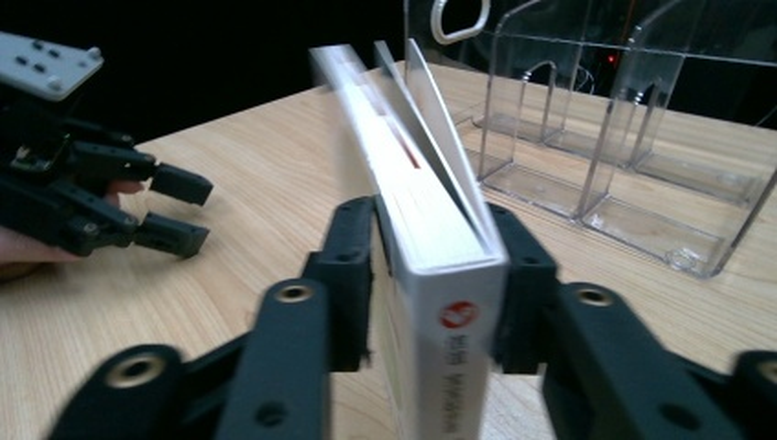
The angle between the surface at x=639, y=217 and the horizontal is 0°.
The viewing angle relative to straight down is 55°.
